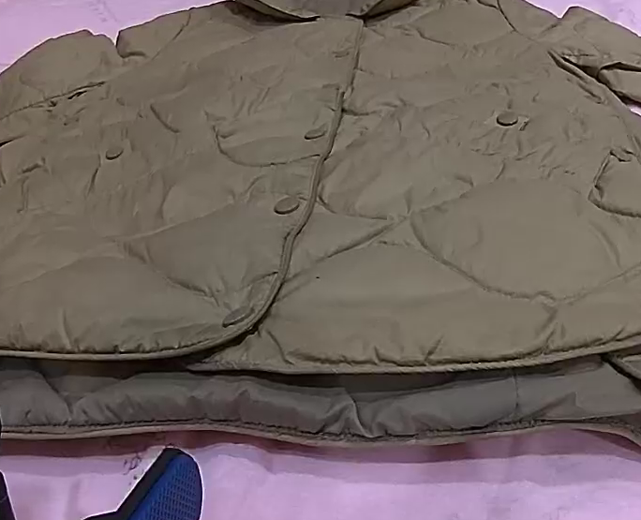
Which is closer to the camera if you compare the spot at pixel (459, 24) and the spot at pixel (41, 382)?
the spot at pixel (41, 382)
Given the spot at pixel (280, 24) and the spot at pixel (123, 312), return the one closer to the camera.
the spot at pixel (123, 312)
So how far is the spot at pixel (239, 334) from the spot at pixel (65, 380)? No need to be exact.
about 3 inches
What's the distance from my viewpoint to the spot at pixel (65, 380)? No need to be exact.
about 9 inches
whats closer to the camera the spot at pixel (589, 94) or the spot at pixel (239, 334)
the spot at pixel (239, 334)
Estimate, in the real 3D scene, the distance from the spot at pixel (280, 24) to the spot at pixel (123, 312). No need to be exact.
about 17 inches
